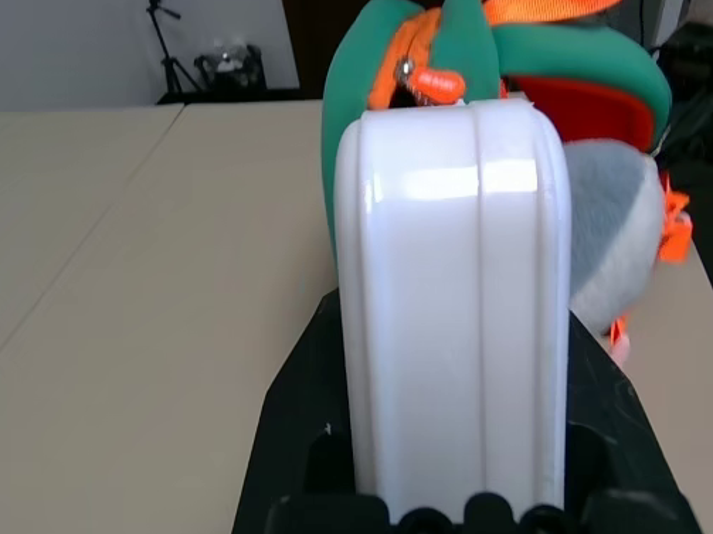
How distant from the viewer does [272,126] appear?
70.4 cm

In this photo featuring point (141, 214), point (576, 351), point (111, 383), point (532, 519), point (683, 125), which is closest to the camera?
point (532, 519)

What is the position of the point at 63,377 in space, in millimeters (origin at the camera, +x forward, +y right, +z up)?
(426, -216, -82)

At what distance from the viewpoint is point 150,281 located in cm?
50.3

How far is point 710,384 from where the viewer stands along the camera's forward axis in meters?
0.38

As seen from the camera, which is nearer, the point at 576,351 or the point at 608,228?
the point at 576,351

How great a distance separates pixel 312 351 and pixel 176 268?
447 millimetres

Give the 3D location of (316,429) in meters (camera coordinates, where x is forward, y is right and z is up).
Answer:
(0.079, -0.006, -0.023)

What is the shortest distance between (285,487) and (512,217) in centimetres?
4.5

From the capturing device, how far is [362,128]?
0.07m

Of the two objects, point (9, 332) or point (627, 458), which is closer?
point (627, 458)

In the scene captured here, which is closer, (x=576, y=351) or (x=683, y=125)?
(x=576, y=351)

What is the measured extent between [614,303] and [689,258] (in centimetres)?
31.6

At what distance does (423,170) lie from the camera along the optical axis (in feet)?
0.23

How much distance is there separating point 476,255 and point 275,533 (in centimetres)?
4.0

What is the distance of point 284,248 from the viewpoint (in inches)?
20.72

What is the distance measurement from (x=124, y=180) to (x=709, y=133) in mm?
559

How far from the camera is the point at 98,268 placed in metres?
0.52

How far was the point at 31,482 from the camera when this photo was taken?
1.191 feet

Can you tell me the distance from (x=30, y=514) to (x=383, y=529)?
36.9 cm

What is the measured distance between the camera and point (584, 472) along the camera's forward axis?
76 millimetres

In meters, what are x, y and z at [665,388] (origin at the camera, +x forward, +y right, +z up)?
(0.378, 0.218, -0.086)

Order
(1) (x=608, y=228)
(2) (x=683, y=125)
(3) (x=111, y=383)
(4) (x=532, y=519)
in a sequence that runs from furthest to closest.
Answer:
1. (3) (x=111, y=383)
2. (2) (x=683, y=125)
3. (1) (x=608, y=228)
4. (4) (x=532, y=519)
